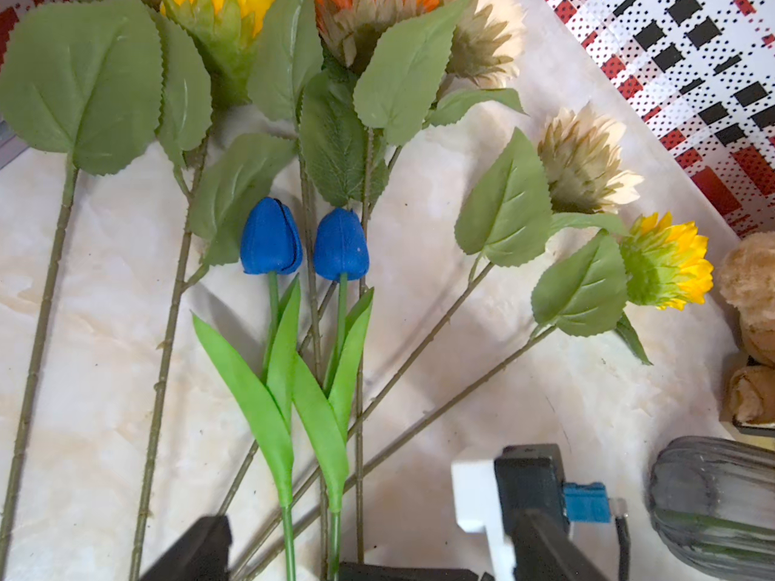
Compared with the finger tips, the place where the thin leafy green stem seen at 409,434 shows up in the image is higher.
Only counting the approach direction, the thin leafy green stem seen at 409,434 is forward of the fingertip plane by 5.9 inches.
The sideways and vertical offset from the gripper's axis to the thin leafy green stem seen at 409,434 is 1.1 inches to the right and 4.4 inches down.
